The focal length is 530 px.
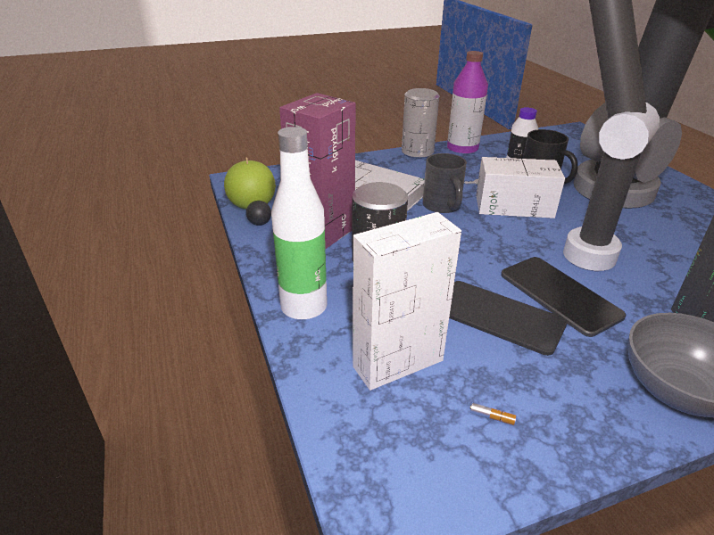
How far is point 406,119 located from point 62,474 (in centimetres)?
89.9

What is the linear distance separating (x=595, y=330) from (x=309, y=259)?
1.157 ft

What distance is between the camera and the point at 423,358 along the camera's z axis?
582 millimetres

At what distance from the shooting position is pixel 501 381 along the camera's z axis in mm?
579

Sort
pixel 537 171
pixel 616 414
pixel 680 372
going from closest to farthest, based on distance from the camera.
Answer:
pixel 616 414 < pixel 680 372 < pixel 537 171

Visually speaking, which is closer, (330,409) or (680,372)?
(330,409)

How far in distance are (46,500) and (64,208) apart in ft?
5.576

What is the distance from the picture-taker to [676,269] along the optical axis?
752mm

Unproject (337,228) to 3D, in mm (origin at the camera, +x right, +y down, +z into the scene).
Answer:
(-29, -58, 796)

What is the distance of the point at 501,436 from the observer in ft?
1.706

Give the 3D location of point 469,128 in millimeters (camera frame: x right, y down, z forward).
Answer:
(224, -276, 1052)

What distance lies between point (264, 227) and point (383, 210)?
0.244 meters

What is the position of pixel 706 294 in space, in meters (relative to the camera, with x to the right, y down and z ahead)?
(0.405, 0.032, 0.614)

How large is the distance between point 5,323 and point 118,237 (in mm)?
1304

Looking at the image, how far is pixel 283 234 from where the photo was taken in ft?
1.942

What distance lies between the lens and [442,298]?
0.542m

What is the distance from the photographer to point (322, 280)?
645mm

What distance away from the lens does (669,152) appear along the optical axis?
0.872 meters

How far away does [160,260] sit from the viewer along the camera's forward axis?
1.919 meters

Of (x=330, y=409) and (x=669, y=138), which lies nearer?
(x=330, y=409)

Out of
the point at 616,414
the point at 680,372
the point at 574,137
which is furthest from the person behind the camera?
the point at 574,137

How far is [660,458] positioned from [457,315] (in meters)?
0.256
